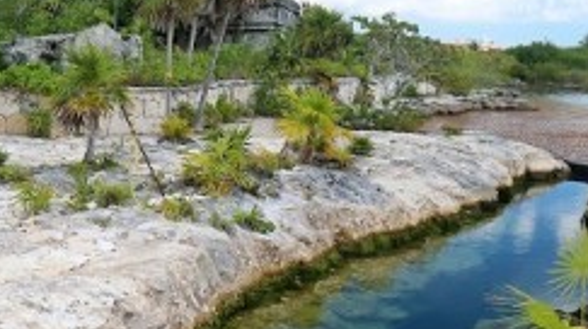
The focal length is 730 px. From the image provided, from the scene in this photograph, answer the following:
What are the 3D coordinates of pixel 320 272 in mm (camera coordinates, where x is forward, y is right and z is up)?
(14807, 571, -2163)

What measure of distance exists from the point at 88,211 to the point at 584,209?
48.9ft

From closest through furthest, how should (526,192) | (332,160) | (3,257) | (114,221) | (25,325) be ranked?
(25,325)
(3,257)
(114,221)
(332,160)
(526,192)

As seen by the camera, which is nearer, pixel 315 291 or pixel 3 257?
pixel 3 257

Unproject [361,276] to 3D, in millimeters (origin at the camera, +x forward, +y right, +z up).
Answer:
(15038, 1426, -2310)

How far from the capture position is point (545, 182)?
2609cm

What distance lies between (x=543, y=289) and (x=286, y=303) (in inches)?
218

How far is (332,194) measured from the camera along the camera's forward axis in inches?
678

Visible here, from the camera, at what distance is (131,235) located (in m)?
12.3

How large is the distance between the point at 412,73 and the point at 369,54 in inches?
162

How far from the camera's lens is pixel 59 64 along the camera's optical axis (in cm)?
2709

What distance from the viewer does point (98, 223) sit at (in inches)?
501

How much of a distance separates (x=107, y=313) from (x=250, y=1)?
1465 centimetres

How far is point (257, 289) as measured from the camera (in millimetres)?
13321

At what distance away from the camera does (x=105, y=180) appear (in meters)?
15.7

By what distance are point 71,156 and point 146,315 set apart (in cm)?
927

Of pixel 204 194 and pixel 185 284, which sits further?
pixel 204 194

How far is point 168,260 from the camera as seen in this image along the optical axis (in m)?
11.4

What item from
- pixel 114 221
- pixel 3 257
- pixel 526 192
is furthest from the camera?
pixel 526 192

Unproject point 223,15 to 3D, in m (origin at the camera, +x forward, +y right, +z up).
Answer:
(24.20, -2.25, 4.91)

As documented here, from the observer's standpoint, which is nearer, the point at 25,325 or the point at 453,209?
the point at 25,325

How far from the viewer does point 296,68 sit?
118ft

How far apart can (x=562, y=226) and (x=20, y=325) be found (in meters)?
15.5
